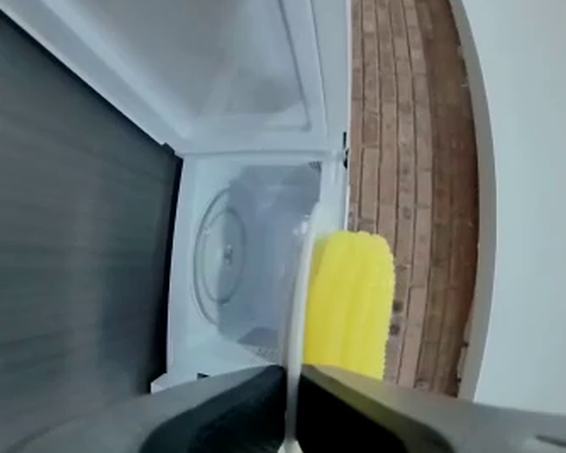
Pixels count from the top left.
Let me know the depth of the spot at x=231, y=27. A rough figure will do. Approximately 156 mm.
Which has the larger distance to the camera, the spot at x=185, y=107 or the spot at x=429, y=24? The spot at x=429, y=24 is more distant.
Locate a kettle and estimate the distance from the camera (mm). There isn't a kettle in this view.
